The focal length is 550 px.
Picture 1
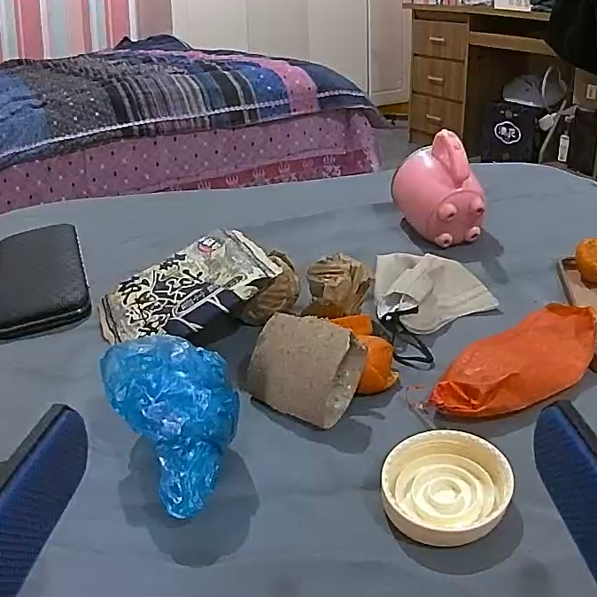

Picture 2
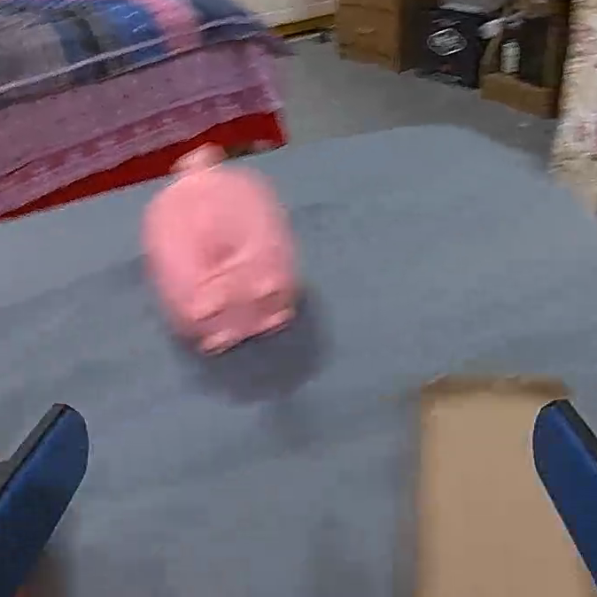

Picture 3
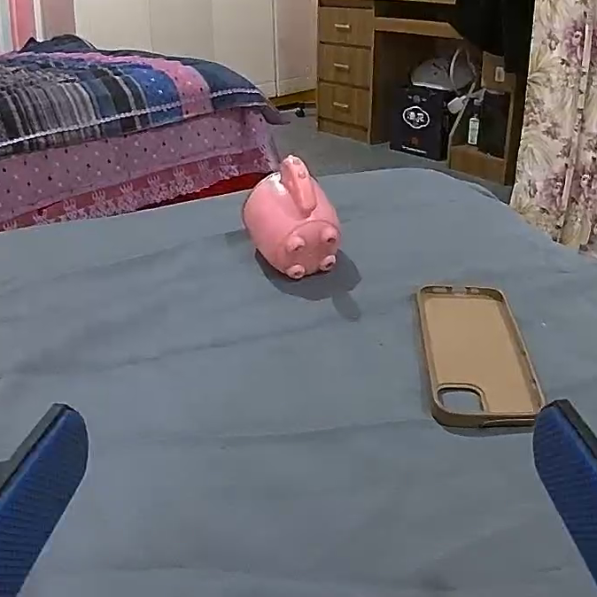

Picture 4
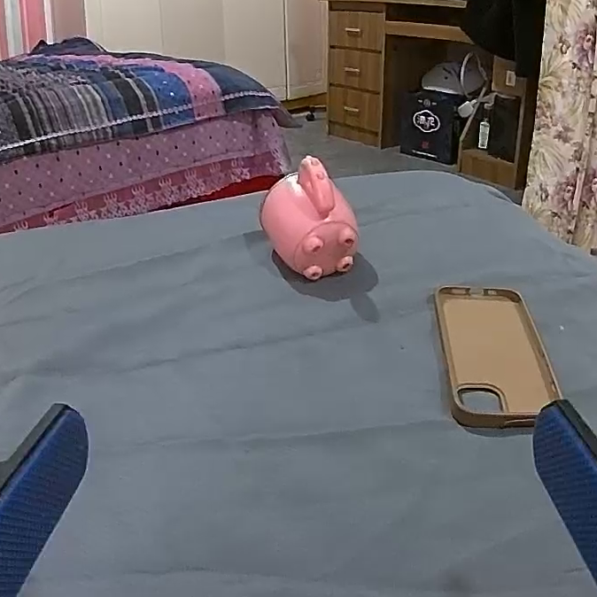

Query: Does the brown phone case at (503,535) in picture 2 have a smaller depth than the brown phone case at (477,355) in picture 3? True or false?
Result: true
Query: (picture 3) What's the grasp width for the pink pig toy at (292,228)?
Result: 76 millimeters
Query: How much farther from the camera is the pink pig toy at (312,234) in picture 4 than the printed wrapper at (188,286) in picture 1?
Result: 82 millimeters
